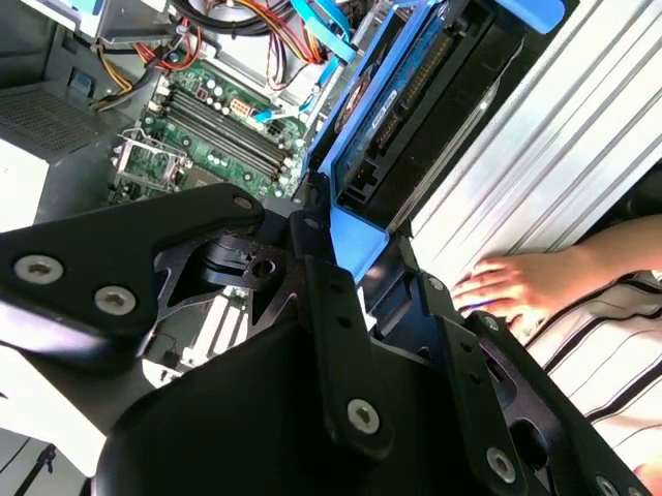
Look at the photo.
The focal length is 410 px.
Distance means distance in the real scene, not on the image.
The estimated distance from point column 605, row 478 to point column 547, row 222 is 46.4 centimetres.
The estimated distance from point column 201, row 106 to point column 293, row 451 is 42.0 centimetres.
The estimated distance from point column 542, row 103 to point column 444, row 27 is 36.4 centimetres.
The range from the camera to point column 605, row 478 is 8.1 centimetres.
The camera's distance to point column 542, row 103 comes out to 42.6 centimetres.
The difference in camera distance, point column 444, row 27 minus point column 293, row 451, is 6.5 centimetres.
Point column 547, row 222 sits 48.9 centimetres from the camera.
